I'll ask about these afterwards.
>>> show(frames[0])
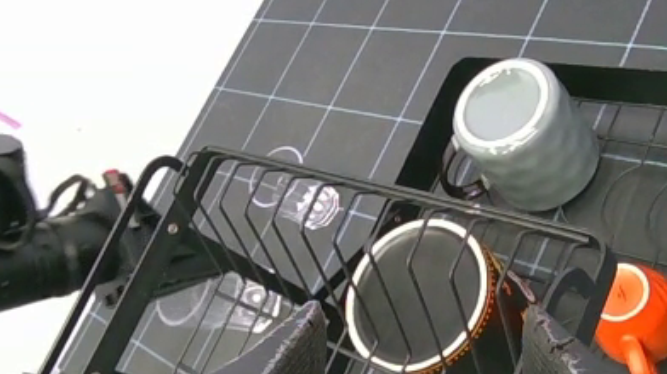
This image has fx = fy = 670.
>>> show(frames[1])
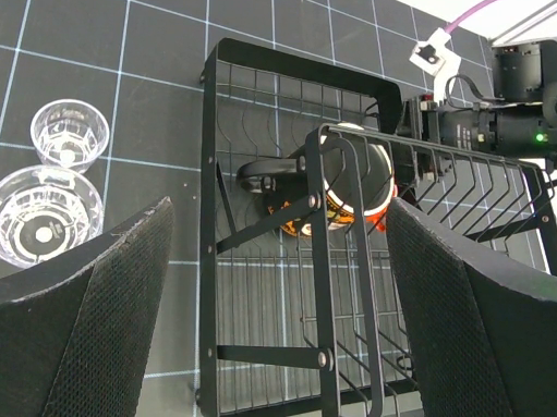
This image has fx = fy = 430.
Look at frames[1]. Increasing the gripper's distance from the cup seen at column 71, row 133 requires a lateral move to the right.
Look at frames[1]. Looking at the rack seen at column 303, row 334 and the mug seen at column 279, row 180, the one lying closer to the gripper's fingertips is the mug.
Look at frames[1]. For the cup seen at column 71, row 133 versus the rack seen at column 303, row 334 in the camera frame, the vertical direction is up.
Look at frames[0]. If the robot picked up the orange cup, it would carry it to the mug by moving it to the left in the frame.
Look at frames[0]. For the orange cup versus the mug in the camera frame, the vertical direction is down.
